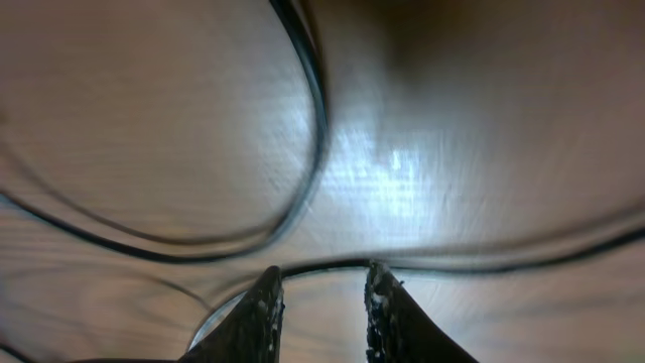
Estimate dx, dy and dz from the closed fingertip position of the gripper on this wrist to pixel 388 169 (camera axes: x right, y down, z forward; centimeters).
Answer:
(2.3, -3.8, 1.5)

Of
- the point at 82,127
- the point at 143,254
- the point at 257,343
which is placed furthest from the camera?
the point at 143,254

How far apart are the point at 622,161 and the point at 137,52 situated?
147 millimetres

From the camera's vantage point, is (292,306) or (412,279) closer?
(412,279)

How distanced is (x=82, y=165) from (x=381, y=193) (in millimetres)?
119

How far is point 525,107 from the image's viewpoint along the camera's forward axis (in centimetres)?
9.0

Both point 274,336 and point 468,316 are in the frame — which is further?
point 468,316

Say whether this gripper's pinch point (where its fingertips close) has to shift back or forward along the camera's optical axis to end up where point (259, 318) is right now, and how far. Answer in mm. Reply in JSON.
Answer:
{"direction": "back", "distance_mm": 22}

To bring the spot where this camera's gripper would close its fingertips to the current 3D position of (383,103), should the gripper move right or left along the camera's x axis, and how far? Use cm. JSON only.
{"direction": "right", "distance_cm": 1.9}

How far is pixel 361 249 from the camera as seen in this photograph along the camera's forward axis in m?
0.136

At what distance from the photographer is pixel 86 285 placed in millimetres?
194

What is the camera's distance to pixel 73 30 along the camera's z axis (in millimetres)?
96

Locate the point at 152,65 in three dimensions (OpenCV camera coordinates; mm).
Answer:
(-51, -35, 99)

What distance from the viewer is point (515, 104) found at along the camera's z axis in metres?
0.090

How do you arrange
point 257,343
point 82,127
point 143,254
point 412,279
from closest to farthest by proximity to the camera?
point 257,343 < point 82,127 < point 412,279 < point 143,254

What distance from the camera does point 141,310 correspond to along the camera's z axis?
0.203 m

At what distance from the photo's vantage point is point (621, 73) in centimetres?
8.1

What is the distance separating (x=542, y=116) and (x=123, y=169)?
0.479ft

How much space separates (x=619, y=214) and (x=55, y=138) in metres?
0.202

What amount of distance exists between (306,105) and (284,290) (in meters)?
0.102

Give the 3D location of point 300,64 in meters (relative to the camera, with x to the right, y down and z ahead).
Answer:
(-0.005, -0.033, 0.092)

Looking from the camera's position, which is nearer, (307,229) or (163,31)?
(163,31)

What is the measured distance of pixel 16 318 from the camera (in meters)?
0.240

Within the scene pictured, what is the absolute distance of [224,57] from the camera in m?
0.094

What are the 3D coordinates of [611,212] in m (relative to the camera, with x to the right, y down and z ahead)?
(0.096, 0.011, 0.106)

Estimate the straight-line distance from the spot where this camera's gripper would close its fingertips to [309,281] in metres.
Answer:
0.063

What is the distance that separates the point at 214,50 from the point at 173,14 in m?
0.014
